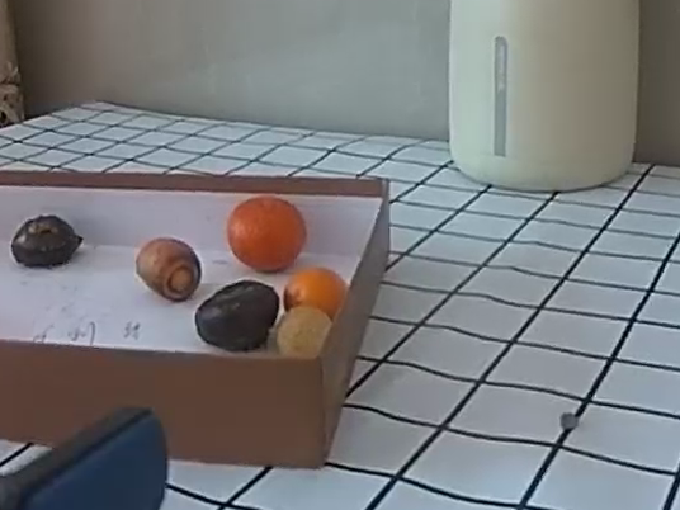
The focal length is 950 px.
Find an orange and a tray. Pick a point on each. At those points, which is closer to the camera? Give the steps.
Orange: pixel (263, 232), depth: about 49.6 cm
Tray: pixel (17, 353), depth: about 32.4 cm
Comparison: 32.4 < 49.6
Closer to the camera: tray
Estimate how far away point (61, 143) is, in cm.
76.7
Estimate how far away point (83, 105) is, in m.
0.904
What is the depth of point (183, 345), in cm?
42.1
